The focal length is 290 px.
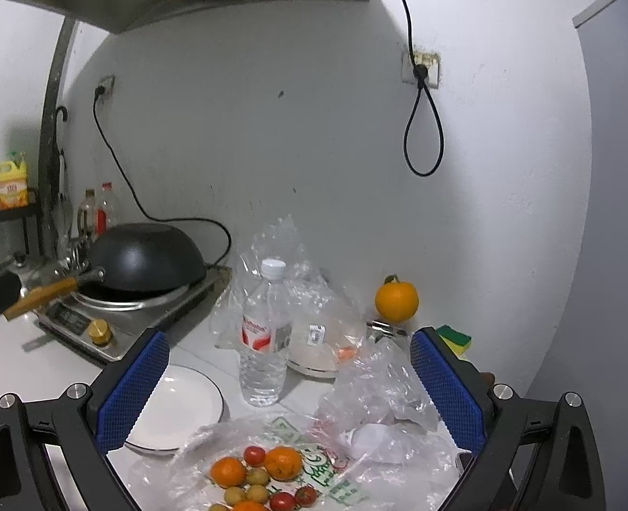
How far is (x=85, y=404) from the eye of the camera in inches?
2.19

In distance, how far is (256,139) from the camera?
668mm

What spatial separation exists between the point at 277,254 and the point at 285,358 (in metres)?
0.212

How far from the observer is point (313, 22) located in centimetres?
56.6

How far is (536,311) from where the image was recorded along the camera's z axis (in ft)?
2.061

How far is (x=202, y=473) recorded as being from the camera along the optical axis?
0.830 ft

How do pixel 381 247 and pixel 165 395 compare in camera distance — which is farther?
pixel 381 247

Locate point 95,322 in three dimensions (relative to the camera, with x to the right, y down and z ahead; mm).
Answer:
(-343, 112, 358)

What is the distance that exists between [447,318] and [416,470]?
0.484 meters

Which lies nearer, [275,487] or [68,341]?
[275,487]

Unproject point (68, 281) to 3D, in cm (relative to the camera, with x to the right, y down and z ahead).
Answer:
(-47.2, 5.7, 41.8)

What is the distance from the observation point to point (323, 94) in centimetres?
61.4

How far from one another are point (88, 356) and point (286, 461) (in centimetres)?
40.3

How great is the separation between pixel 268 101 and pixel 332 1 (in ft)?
1.112

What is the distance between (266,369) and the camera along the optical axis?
0.382 m

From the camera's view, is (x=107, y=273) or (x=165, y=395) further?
(x=107, y=273)

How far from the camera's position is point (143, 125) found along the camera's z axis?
0.712 metres

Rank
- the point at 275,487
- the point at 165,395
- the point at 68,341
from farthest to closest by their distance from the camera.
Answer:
the point at 68,341 → the point at 165,395 → the point at 275,487

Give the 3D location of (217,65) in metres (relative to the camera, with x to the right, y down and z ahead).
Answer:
(-0.250, -0.511, 0.634)

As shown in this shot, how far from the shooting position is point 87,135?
75.8 cm

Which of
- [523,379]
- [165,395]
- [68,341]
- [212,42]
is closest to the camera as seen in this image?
[165,395]

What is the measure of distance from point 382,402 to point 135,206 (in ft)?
2.803

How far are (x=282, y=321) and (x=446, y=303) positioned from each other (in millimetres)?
484
